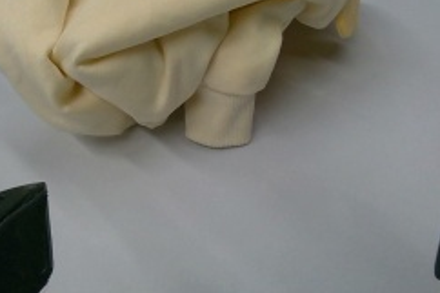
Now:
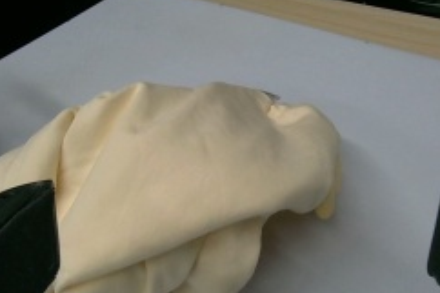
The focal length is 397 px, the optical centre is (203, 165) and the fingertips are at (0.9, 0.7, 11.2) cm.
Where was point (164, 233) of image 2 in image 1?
[188, 1]
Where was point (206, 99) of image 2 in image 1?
out of view
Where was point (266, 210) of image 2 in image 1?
out of view
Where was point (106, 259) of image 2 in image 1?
[126, 26]
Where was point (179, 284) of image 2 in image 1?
[193, 90]
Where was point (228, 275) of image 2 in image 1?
[248, 67]
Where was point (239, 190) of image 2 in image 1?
out of view
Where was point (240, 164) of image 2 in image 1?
out of view
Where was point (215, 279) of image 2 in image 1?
[234, 72]
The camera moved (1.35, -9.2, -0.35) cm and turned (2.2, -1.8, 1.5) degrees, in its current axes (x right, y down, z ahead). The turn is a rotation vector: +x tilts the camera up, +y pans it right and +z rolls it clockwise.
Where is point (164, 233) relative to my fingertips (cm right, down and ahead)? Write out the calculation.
Same point in image 1: (188, 1)
Lens distortion: small
With the camera's turn undone = (188, 1) rotated by (-2.2, 1.8, -1.5) degrees = (197, 19)
Shift in y = 19 - 233 = -214 px
Pixels from centre = 19 - 165 = -146 px
Depth = (focal length × move down - pixels from centre × move ahead) / shift = (397 × (-9.2) - (-146) × (-0.35)) / (-214) = (-3652.4 - 51.1) / (-214) = -3703.5 / (-214) = 17.3 cm
Right of the camera = (x - centre x) × depth / focal length = (164 - 203) × 17.3 / 397 = -1.7 cm
Down from the camera = (y - centre y) × depth / focal length = (233 - 165) × 17.3 / 397 = 3.0 cm
From the fingertips = (right, down, depth) - fingertips = (-1.7, 3.0, 17.3) - (0.9, 0.7, 11.2) = (-2.6, 2.3, 6.1) cm
Between the fingers? no
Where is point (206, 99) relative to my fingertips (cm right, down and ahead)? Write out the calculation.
Same point in image 1: out of view, so can't triangulate
Depth ≈ 21.8 cm
Right of the camera = (x - centre x) × depth / focal length = (206 - 203) × 21.8 / 397 = 0.2 cm
Down from the camera = (y - centre y) × depth / focal length = (99 - 165) × 21.8 / 397 = -3.6 cm
From the fingertips = (right, down, depth) - fingertips = (0.2, -3.6, 21.8) - (0.9, 0.7, 11.2) = (-0.7, -4.3, 10.6) cm
Between the fingers? no
